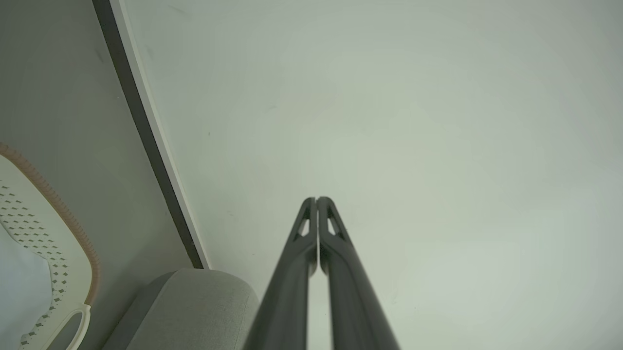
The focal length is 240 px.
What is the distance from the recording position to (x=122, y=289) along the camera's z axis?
608 millimetres

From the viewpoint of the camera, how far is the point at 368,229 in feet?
2.702

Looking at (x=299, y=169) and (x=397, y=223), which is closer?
(x=299, y=169)

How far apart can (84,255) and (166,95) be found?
1.364ft

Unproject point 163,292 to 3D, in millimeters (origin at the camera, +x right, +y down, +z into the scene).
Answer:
(-380, 276, 596)

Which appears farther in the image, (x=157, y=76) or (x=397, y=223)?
(x=397, y=223)

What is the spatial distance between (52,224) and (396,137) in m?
0.706

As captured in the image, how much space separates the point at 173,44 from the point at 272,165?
0.374m

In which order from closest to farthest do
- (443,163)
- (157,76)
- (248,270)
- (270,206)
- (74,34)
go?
(74,34), (157,76), (443,163), (270,206), (248,270)

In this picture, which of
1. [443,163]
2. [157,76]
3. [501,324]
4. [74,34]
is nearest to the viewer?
[74,34]

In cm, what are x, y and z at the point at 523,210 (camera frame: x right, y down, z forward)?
(69.2, 8.3, 75.6)

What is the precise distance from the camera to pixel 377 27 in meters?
0.506

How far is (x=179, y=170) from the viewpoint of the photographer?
0.721 meters

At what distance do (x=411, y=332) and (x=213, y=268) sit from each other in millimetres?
1028

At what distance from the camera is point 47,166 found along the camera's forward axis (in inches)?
16.63

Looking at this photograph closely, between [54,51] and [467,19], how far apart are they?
83.1 centimetres

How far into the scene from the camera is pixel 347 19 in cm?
50.0

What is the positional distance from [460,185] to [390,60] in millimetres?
434

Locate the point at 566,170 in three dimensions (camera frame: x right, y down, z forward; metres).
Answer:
(0.752, -0.043, 0.669)

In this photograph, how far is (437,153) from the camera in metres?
0.662

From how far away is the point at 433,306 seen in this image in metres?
1.067

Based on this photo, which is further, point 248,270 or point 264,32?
point 248,270

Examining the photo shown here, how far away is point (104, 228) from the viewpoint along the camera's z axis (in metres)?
0.556
